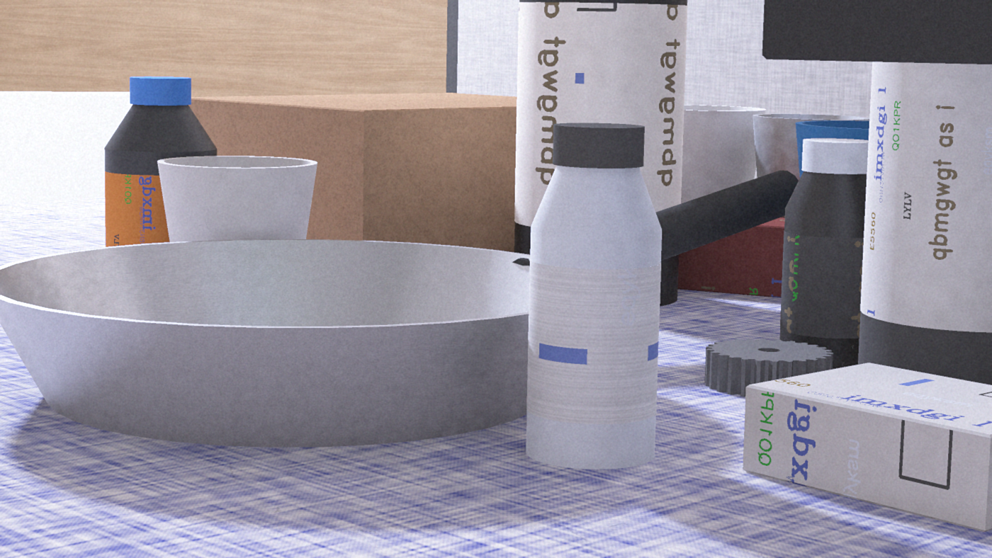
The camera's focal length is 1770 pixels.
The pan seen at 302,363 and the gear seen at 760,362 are 202 mm apart.
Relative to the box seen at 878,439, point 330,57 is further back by 3412 mm.
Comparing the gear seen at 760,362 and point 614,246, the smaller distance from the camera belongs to point 614,246.
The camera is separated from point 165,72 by 4115 mm.
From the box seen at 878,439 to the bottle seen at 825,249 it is 215 mm.
